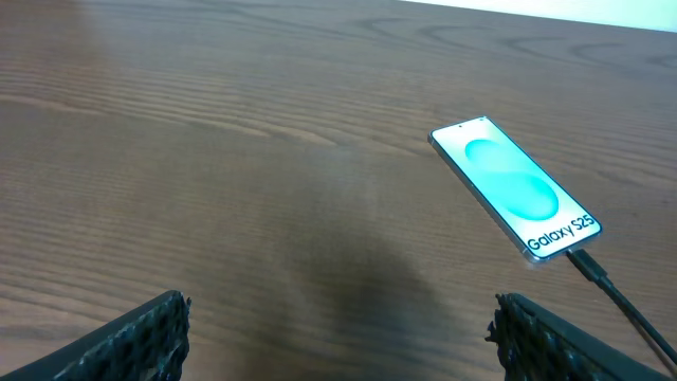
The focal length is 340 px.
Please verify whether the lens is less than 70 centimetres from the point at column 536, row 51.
yes
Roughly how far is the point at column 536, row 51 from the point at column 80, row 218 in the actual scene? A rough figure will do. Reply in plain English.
distance from the point at column 536, row 51 to the point at column 80, row 218 is roughly 0.54 metres
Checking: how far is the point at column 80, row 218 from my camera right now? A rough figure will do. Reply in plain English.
In camera coordinates, the point at column 80, row 218 has a depth of 0.25 metres.
